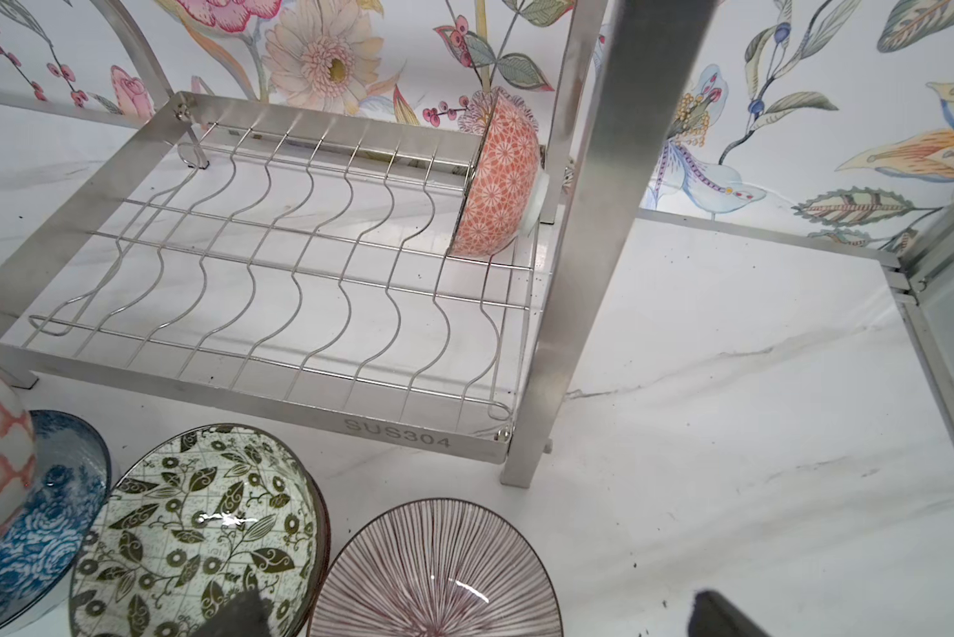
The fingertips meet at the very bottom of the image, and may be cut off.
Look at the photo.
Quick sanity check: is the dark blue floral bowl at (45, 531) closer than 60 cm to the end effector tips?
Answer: Yes
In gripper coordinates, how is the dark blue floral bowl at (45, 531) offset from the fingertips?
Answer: 26.5 cm left, then 12.0 cm down, then 13.9 cm forward
